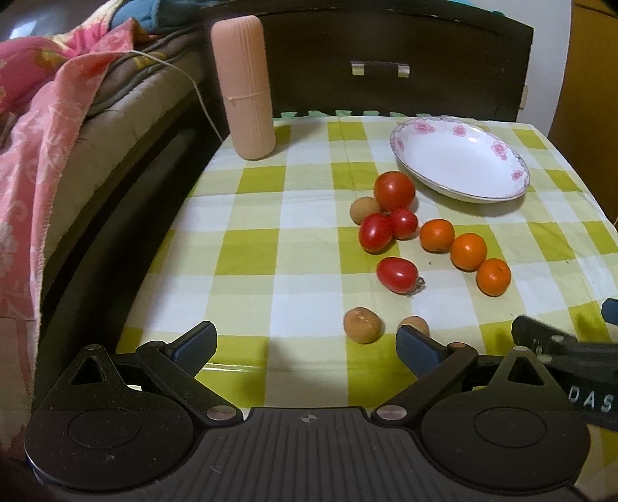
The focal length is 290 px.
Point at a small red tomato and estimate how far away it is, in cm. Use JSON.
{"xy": [376, 227], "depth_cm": 24.3}
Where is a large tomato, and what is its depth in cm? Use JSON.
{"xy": [393, 189], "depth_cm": 26.2}
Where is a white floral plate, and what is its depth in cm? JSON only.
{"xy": [458, 159], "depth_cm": 33.1}
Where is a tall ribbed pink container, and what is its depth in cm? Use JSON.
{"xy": [236, 39], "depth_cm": 23.3}
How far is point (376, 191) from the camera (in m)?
0.272
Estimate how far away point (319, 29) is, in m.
0.334
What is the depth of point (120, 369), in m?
0.078
